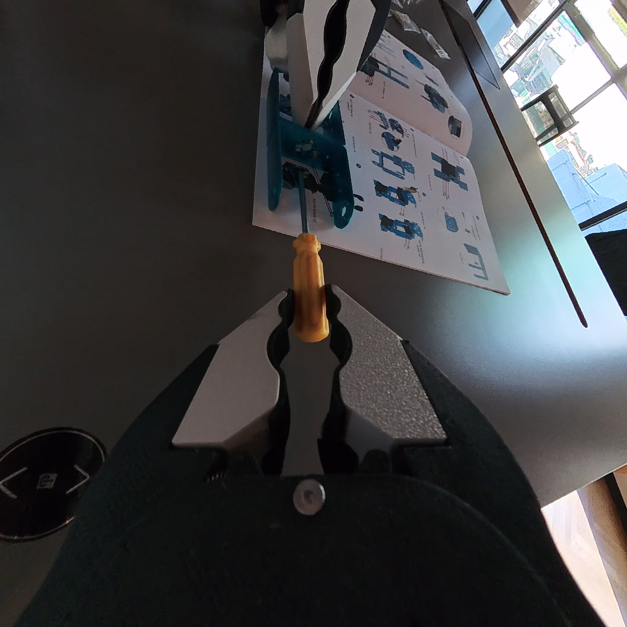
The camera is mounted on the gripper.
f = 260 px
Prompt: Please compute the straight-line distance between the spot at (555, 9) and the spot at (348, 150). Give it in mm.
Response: 5016 mm.

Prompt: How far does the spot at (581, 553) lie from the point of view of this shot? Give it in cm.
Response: 179.3 cm.

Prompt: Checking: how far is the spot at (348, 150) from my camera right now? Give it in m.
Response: 0.250 m.

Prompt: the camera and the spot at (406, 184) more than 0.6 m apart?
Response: No.

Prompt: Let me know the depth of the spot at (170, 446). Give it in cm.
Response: 6.3 cm.

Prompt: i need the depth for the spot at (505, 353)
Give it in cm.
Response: 25.1 cm.

